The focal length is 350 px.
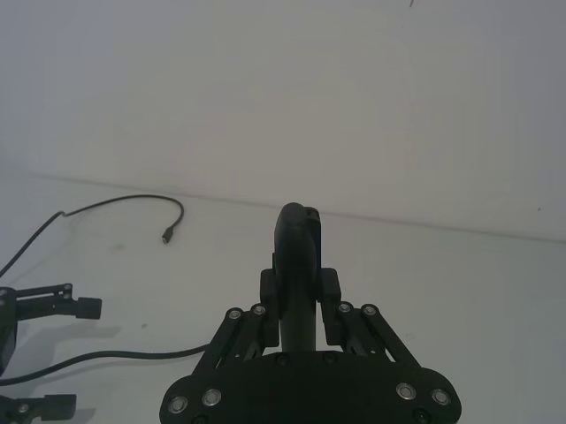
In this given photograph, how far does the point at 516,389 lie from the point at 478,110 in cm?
37.4

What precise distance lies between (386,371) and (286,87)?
1.718ft

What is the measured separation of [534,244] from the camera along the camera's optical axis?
1.799 ft

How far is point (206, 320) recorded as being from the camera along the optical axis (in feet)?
1.276

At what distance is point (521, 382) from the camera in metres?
0.323

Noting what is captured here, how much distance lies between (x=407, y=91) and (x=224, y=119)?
0.310m

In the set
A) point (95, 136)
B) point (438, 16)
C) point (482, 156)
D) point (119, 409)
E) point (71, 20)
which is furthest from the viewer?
point (95, 136)

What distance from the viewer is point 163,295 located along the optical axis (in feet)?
1.396

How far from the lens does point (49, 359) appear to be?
0.339 metres

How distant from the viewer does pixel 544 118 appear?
0.490 m

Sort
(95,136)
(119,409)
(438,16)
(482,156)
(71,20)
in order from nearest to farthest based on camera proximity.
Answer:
(119,409) → (438,16) → (482,156) → (71,20) → (95,136)

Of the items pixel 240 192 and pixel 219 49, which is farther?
pixel 240 192

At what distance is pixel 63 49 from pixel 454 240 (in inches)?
30.57

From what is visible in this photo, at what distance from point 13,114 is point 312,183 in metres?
0.675

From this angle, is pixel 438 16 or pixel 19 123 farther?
pixel 19 123

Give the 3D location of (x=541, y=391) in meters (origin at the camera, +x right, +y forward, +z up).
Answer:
(0.235, 0.315, -0.164)

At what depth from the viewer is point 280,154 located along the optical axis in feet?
2.049

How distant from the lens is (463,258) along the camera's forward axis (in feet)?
1.655

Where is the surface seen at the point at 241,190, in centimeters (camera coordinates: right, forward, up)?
(-8.4, 68.3, 4.2)

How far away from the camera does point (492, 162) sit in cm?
53.6

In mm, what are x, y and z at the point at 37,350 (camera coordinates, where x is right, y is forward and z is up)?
(-250, 348, -140)

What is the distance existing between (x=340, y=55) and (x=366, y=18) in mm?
59

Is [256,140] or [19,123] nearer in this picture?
[256,140]
